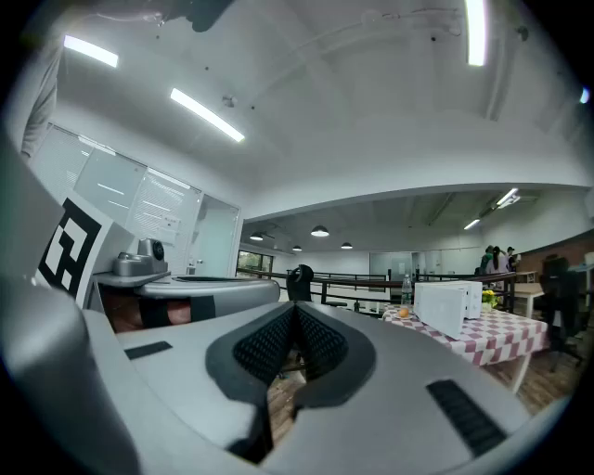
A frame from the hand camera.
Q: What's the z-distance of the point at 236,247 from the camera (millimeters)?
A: 3008 mm.
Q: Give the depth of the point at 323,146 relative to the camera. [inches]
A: 96.9 in.
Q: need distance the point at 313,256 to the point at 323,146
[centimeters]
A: 527.0 cm.
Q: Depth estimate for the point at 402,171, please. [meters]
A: 1.590 m.
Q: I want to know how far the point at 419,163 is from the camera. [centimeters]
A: 145.6 cm.
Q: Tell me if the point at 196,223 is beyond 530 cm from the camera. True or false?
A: False.
